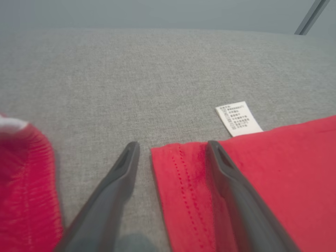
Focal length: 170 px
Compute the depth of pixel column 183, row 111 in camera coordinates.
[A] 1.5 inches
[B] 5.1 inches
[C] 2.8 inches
B

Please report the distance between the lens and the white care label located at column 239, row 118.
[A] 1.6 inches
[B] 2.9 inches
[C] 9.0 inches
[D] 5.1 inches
D

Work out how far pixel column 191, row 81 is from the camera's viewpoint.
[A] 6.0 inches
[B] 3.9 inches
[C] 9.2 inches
A

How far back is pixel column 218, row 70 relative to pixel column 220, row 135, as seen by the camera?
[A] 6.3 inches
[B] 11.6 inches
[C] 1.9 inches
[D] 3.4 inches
C

